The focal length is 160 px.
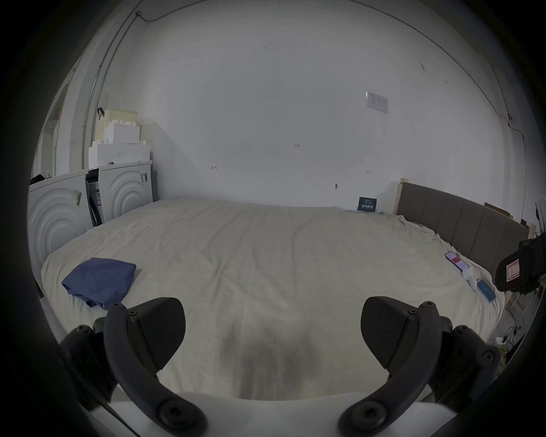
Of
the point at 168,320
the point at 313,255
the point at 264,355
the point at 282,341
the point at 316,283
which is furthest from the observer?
the point at 313,255

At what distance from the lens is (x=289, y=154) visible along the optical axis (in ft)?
3.744

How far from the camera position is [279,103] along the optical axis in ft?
3.342

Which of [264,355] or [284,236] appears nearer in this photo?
[264,355]

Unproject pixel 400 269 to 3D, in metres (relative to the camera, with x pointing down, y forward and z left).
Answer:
(0.179, 0.439, -0.450)

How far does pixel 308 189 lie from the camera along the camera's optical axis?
1.215 m

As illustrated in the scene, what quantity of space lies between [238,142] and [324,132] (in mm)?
667

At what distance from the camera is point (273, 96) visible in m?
1.003

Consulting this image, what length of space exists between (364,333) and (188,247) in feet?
1.844

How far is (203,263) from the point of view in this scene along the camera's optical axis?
440 mm

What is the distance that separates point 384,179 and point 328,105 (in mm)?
760

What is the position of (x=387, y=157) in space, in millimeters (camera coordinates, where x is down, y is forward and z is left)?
(-516, 1075, -958)

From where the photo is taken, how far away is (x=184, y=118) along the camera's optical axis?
42.40 inches

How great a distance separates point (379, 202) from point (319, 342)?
132.3 cm

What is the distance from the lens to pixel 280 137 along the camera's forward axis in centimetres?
110.7

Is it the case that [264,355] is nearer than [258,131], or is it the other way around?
[264,355]

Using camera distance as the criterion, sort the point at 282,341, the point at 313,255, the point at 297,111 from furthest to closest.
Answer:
the point at 297,111 > the point at 313,255 > the point at 282,341

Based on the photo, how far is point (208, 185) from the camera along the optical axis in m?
1.252

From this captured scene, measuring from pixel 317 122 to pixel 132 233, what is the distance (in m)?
1.344

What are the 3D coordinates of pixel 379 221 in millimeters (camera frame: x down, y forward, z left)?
(15, 937, -712)

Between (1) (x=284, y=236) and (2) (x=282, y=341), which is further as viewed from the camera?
(1) (x=284, y=236)

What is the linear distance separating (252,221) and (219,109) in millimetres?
978

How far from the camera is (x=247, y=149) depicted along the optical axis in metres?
1.149
